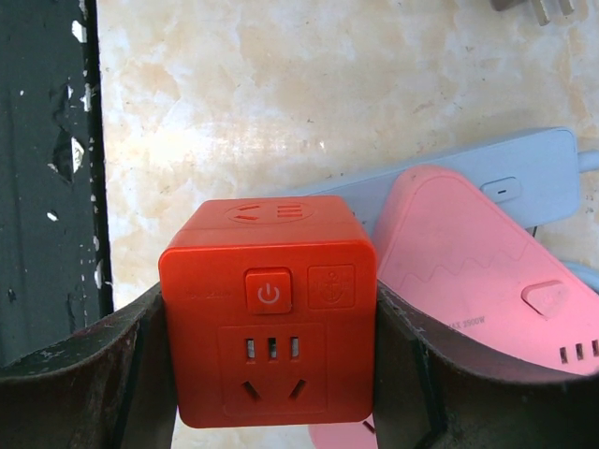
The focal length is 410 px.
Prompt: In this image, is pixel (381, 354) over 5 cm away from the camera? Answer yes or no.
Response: Yes.

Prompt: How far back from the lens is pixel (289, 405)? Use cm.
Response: Roughly 11.7 cm.

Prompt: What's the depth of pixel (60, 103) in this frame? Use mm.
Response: Its depth is about 203 mm.

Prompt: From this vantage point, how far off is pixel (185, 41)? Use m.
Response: 0.204 m.

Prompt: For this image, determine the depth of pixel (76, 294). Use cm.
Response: That's 21.5 cm.

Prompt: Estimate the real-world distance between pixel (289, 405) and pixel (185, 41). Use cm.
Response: 17.9 cm or so.

